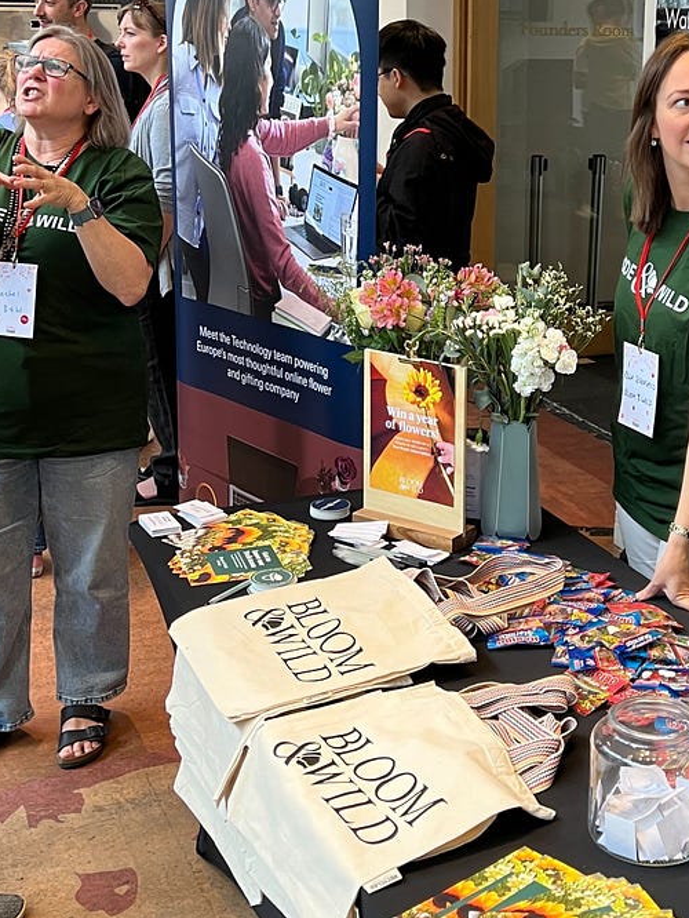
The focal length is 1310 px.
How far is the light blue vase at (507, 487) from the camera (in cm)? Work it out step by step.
Edge pixels: (514, 421), (510, 541)
Actual size ≈ 20.0 cm
Apparent size = √((514 - 510)² + (541 - 421)²) = 120 px
Distance = focal length × actual size / apparent size = 1310 × 20.0 / 120 = 218.3 cm
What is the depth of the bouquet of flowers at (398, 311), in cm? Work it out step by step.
Edge pixels: (338, 311), (454, 311)
Actual size ≈ 19.6 cm
Apparent size = 454 - 338 = 116 px
Distance = focal length × actual size / apparent size = 1310 × 19.6 / 116 = 221.3 cm
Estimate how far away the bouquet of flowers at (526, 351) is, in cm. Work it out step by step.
Edge pixels: (525, 262), (525, 419)
Actual size ≈ 25.6 cm
Apparent size = 419 - 262 = 157 px
Distance = focal length × actual size / apparent size = 1310 × 25.6 / 157 = 213.6 cm
